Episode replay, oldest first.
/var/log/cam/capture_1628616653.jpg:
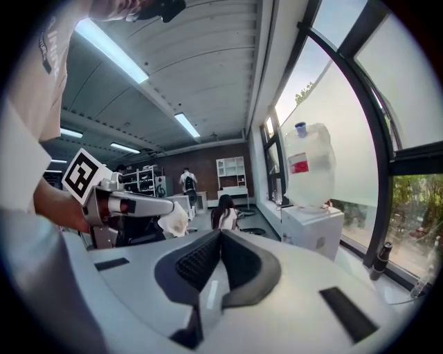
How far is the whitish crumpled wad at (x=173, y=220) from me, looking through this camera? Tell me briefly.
About 0.18 m from the camera.
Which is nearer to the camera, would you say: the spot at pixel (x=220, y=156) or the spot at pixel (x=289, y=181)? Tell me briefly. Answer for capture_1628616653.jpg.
Closer: the spot at pixel (x=289, y=181)
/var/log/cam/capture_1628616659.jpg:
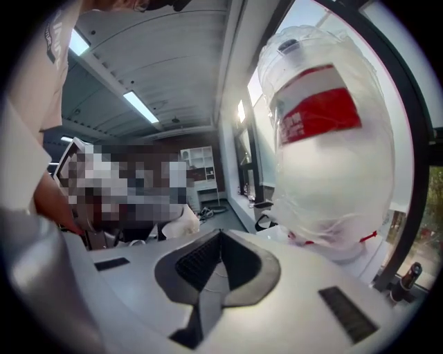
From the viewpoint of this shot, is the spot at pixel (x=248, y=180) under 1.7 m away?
No.
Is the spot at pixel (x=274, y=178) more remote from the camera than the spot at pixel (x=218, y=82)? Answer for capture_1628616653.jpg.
Yes.
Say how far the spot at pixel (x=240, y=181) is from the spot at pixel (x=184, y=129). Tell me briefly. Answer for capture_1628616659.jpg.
Best guess: 2.36 m.
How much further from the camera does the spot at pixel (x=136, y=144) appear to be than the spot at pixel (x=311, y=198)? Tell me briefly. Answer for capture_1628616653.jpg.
Depth difference is 2.90 m.
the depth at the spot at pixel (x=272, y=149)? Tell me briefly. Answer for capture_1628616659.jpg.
That's 1.26 m.
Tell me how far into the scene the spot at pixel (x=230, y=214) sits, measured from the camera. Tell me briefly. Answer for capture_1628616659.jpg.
That's 2.45 m.
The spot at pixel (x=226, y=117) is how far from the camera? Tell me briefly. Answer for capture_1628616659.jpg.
2.51 m, roughly.
